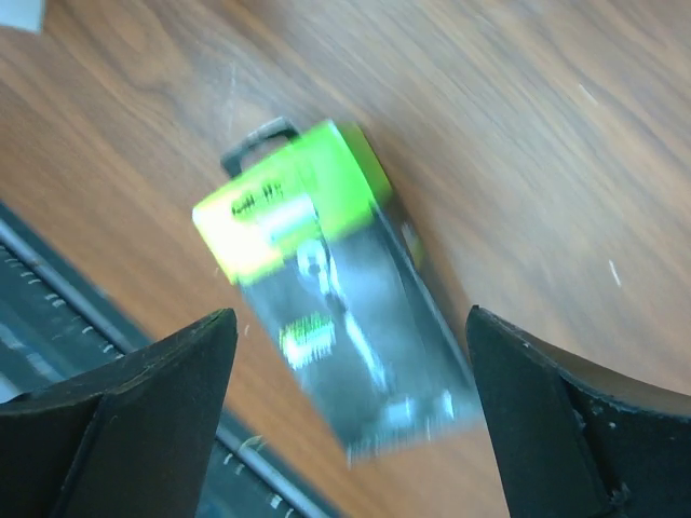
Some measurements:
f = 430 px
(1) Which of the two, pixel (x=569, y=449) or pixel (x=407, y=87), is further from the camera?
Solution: pixel (x=407, y=87)
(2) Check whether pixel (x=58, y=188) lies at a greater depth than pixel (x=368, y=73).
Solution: yes
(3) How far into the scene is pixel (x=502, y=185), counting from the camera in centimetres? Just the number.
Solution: 25.9
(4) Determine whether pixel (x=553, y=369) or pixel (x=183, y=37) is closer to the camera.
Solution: pixel (x=553, y=369)
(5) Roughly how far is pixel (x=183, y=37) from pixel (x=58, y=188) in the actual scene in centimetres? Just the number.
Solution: 15.4
